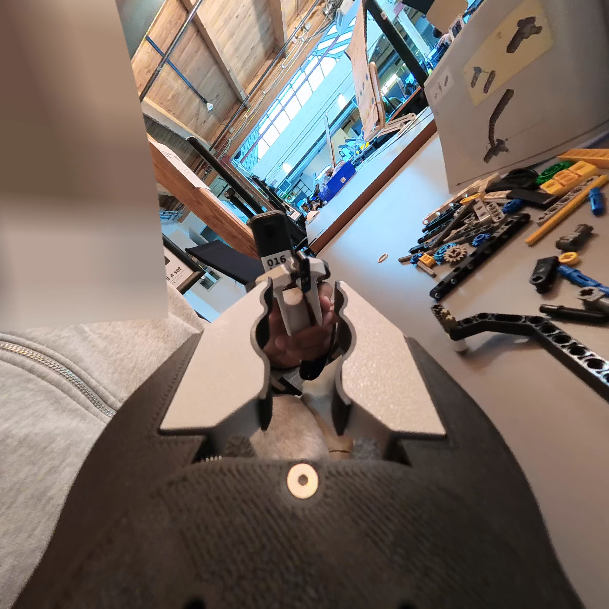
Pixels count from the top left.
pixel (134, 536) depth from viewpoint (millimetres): 43
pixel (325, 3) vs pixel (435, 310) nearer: pixel (435, 310)
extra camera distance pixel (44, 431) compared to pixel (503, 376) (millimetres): 22
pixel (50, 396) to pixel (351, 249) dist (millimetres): 486
